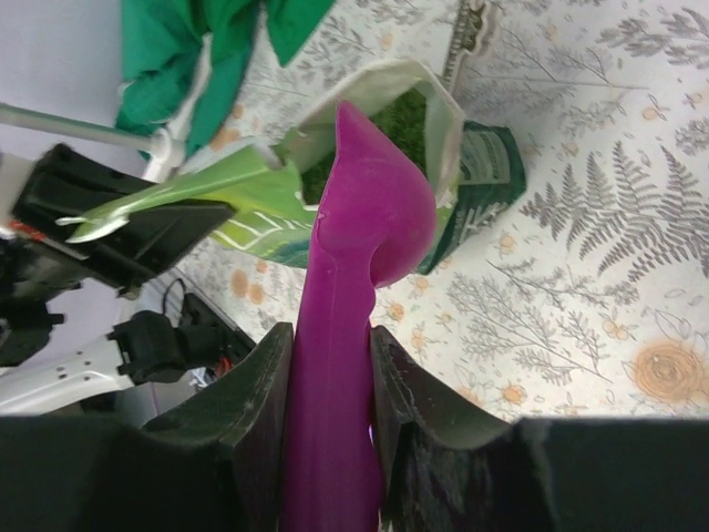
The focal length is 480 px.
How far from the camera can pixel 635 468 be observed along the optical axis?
3.2 cm

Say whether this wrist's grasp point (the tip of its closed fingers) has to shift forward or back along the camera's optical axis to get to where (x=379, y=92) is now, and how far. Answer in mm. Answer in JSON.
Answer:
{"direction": "forward", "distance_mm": 110}

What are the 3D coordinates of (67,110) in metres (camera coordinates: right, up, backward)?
(-0.427, 0.231, -0.690)

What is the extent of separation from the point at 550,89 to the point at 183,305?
0.588 meters

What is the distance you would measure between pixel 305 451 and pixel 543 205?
0.354 metres

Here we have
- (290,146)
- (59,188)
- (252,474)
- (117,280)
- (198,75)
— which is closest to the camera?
(252,474)

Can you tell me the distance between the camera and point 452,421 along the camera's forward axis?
7.4cm

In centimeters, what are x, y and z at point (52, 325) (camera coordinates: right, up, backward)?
(-25.5, -5.0, -39.1)

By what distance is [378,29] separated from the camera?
510 millimetres

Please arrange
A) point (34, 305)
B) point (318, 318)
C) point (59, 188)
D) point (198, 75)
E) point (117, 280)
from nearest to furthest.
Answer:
point (318, 318) < point (59, 188) < point (117, 280) < point (34, 305) < point (198, 75)

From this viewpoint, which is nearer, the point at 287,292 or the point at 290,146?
the point at 290,146

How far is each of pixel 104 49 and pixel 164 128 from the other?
0.458 ft

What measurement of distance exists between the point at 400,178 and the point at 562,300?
282 millimetres

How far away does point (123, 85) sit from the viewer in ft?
2.225

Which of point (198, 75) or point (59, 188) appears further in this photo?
point (198, 75)

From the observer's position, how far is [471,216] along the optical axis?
378mm

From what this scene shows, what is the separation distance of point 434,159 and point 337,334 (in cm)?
16.8

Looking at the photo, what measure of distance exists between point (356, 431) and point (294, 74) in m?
0.558

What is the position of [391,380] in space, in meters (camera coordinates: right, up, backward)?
(0.007, -0.023, -0.096)

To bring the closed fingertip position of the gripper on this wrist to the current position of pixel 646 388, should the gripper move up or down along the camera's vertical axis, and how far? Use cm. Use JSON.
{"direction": "down", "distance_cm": 7.1}

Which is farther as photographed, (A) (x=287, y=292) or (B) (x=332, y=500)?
(A) (x=287, y=292)

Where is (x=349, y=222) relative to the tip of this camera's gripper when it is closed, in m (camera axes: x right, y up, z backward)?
(0.005, 0.034, -0.008)

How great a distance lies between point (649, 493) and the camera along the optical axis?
1.23 inches

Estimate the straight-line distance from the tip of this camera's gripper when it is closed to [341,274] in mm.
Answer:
19

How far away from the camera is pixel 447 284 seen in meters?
0.463

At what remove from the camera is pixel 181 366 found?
60.7 centimetres

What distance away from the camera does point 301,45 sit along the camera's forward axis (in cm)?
58.2
